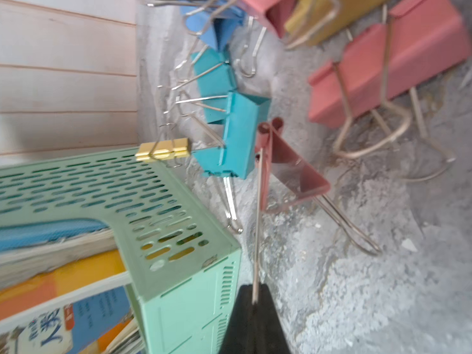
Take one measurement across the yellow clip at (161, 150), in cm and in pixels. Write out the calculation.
Actual size ~ 5.1 cm
Edges: (136, 153), (188, 147)
Size in pixels = sqrt((188 - 136)**2 + (153 - 147)**2) = 52 px
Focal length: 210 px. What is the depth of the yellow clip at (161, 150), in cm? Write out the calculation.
Depth = focal length * actual size / size in pixels = 210 * 5.1 / 52 = 20.6 cm
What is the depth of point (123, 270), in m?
0.185
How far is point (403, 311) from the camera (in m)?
0.103
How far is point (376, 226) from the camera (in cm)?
10.4
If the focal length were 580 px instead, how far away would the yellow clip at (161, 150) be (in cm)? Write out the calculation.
Depth = focal length * actual size / size in pixels = 580 * 5.1 / 52 = 56.9 cm
